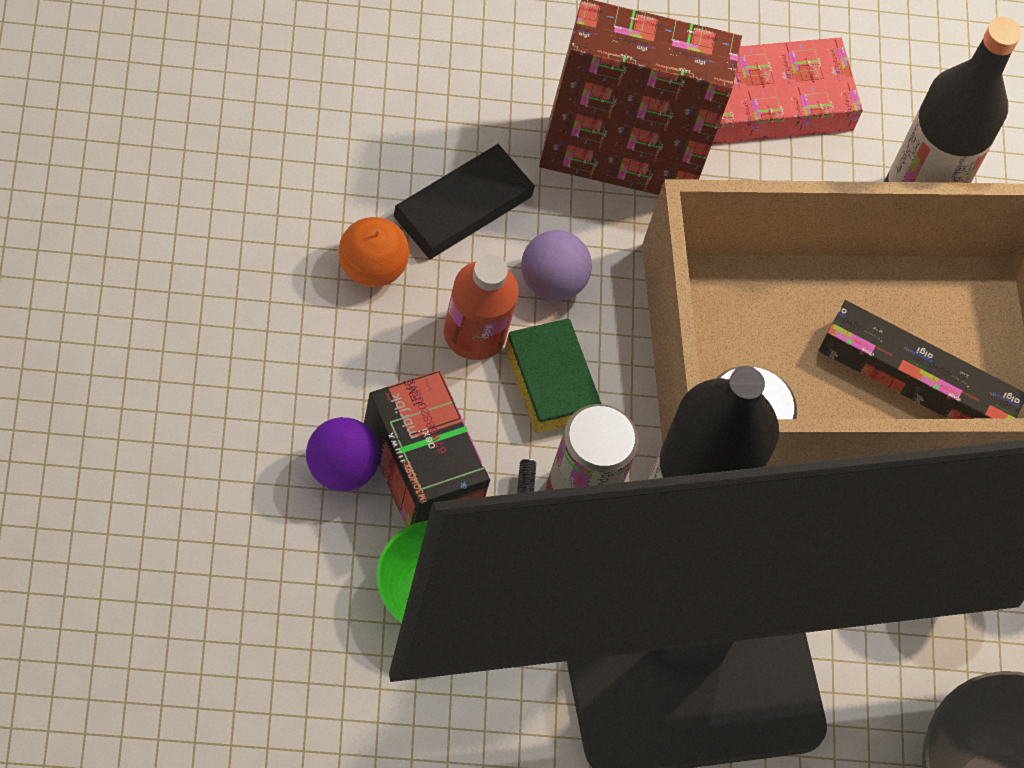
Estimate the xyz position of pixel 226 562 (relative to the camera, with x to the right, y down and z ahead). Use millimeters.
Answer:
(-253, 158, 2410)

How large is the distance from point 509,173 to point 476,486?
360mm

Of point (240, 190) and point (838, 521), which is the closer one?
point (838, 521)

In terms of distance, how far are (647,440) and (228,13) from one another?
601mm

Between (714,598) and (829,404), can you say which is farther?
(829,404)

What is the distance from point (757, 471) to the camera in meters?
2.030

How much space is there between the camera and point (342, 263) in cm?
252.6

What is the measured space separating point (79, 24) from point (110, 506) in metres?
0.516

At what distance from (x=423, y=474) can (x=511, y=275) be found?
21.3 centimetres

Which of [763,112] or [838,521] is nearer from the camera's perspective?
[838,521]

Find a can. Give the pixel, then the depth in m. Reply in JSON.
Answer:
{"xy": [594, 448], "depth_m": 2.372}

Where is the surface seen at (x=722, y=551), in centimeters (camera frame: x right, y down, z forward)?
(16.6, 13.2, 214.9)

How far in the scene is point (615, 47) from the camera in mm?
2469

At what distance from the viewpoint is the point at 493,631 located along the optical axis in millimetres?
2220

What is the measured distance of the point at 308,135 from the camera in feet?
8.606

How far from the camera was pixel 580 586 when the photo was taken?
7.097 feet

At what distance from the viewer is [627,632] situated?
2.277 m

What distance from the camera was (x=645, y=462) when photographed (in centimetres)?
251.0
